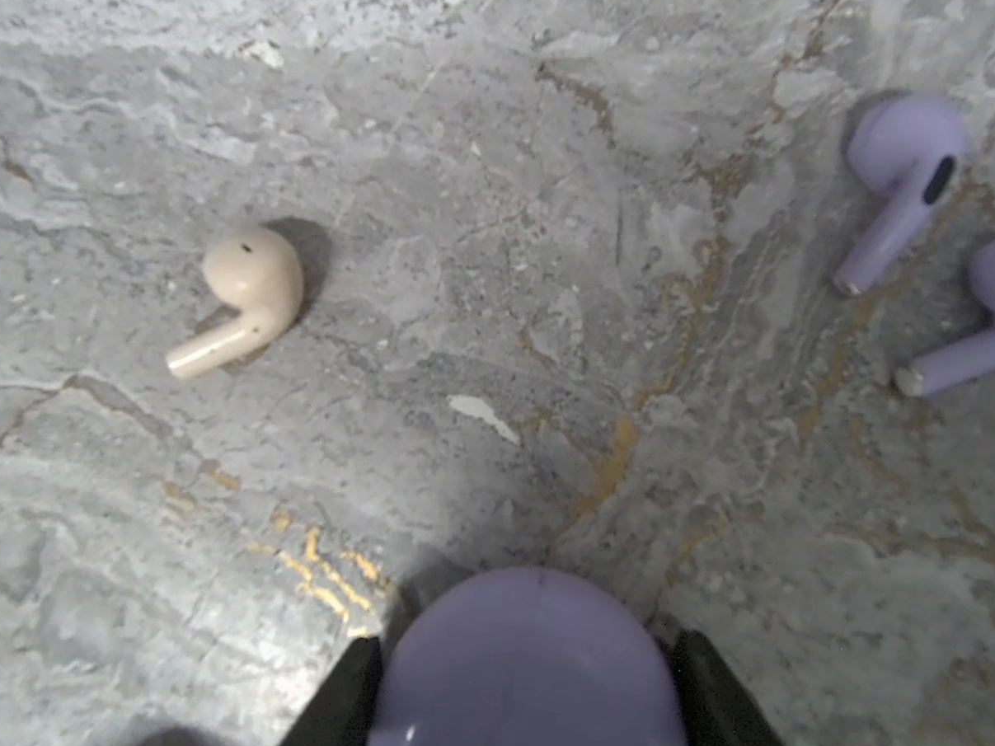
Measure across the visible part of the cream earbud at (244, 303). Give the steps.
True size ≈ 2.6 cm
Opposite edges: (221, 366), (272, 230)
Size in the image = √((272 - 221)² + (366 - 230)²) = 145 px
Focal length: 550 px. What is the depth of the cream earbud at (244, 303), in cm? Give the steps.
Distance from the camera = focal length × true size / size in the image = 550 × 2.6 / 145 = 9.9 cm
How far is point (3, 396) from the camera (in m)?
0.109
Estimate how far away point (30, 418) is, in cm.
10.9
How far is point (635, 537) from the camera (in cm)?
10.1
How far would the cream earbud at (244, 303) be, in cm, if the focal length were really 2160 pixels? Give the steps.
Distance from the camera = focal length × true size / size in the image = 2160 × 2.6 / 145 = 38.7 cm
